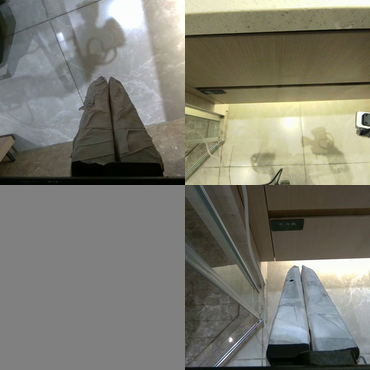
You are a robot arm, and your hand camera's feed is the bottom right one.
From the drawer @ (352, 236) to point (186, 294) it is 85 cm.
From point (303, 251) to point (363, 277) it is 47 cm.
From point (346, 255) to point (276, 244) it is 31 cm.
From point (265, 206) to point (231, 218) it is 10 cm.
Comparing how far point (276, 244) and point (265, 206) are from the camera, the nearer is point (265, 206).
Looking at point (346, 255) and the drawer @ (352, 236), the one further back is point (346, 255).
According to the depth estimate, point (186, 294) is 91 cm from the camera.
